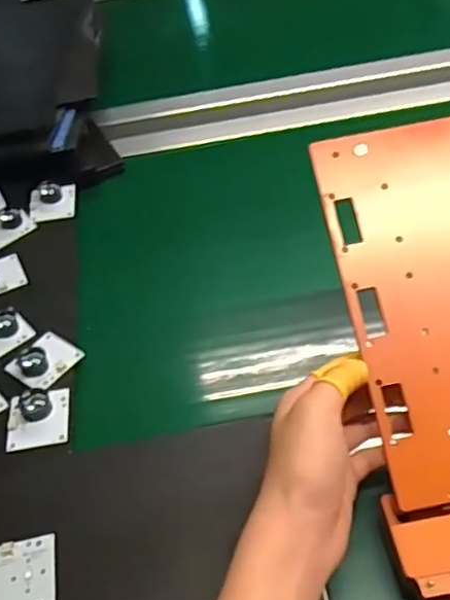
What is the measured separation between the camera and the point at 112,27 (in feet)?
3.39

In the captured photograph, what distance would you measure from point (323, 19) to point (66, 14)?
515 mm

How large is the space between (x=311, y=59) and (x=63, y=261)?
2.730 ft

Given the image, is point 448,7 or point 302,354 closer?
point 302,354

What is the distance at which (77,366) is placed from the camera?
1.603 feet

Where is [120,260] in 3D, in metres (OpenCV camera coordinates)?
(-0.118, -0.044, 0.709)

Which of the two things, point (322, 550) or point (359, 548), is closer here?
point (322, 550)

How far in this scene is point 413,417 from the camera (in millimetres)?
352

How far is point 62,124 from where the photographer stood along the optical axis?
2.141 feet

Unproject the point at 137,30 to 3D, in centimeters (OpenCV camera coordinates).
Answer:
(-14.6, -44.9, 106.9)

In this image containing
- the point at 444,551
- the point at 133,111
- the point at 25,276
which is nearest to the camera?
the point at 444,551

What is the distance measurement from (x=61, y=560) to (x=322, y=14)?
3.597ft

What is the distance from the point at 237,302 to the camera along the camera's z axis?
0.78 m

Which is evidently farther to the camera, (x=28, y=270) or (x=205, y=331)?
(x=205, y=331)

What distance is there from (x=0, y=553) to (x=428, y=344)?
281 millimetres

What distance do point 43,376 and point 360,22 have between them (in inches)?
38.98

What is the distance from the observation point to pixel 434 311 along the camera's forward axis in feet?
1.22

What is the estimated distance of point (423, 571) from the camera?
32.5 centimetres

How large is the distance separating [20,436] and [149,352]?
0.29m

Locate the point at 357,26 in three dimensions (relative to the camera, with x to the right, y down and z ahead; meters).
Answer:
(0.249, -0.510, 1.189)

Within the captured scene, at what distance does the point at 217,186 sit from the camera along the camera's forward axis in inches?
30.20

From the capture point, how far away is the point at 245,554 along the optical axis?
287mm

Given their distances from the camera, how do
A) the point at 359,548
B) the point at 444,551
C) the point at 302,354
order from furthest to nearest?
the point at 302,354, the point at 359,548, the point at 444,551
